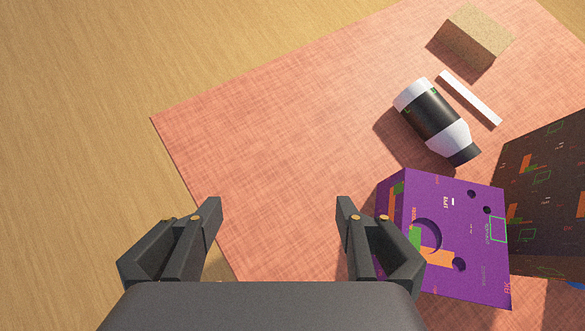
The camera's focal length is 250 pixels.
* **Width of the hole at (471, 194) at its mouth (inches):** 0.3
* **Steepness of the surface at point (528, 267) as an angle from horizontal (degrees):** 90
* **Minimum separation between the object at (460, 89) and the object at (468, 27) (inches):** 1.6
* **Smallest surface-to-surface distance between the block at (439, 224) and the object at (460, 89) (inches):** 4.4
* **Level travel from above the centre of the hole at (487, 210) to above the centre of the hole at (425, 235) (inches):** 2.4
